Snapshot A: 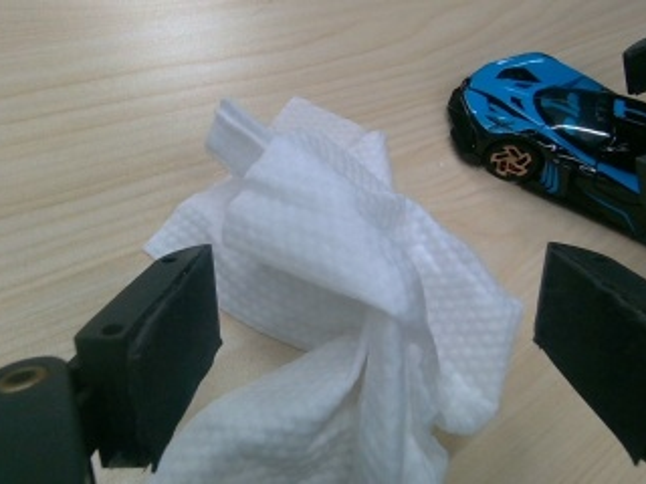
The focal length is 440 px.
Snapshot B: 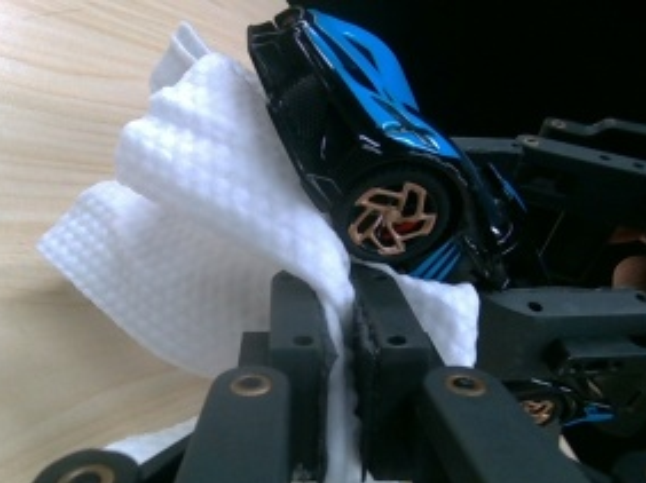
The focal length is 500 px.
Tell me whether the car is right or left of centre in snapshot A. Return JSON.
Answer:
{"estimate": "right"}
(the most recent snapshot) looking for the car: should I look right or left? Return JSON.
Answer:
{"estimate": "right"}
